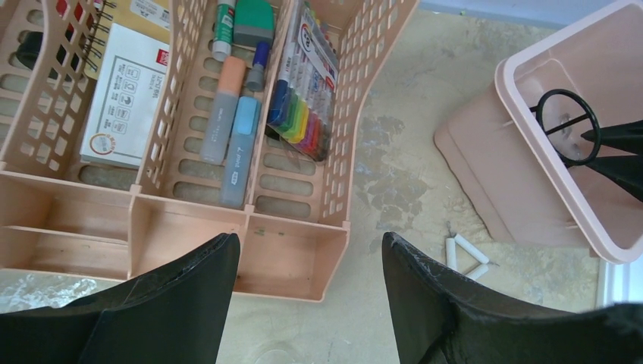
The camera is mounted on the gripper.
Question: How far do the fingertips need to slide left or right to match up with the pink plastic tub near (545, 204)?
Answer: 22.4 centimeters to the right.

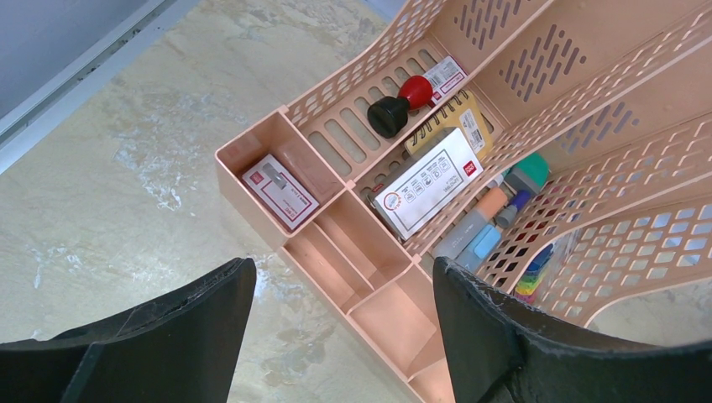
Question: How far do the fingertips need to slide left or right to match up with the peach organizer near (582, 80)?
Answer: 22.8 centimeters to the right.

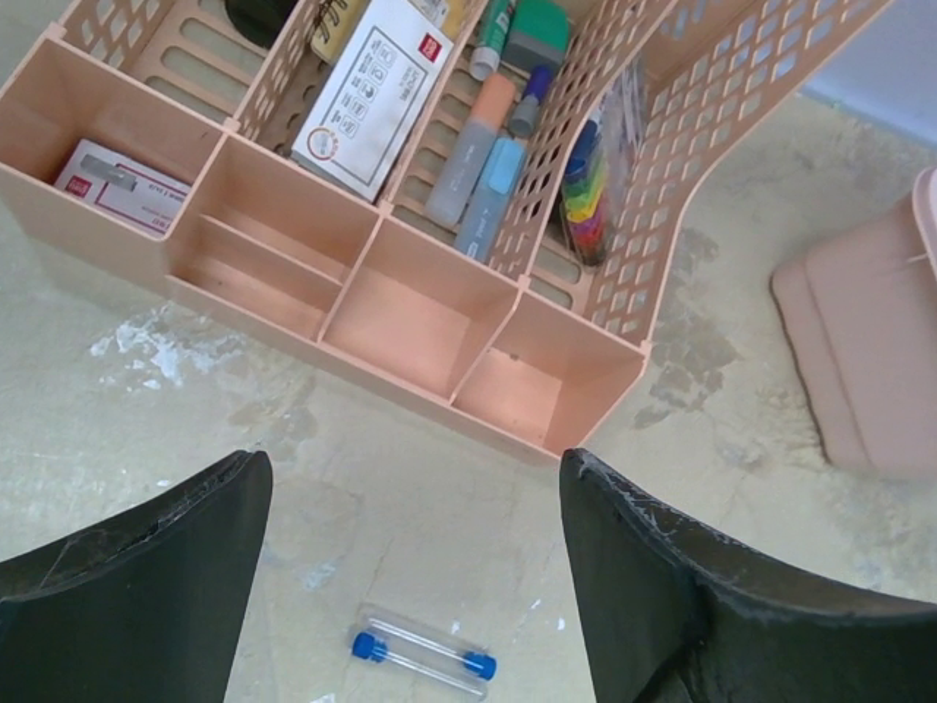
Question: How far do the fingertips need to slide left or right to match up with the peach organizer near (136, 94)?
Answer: 13.2 centimeters to the left.

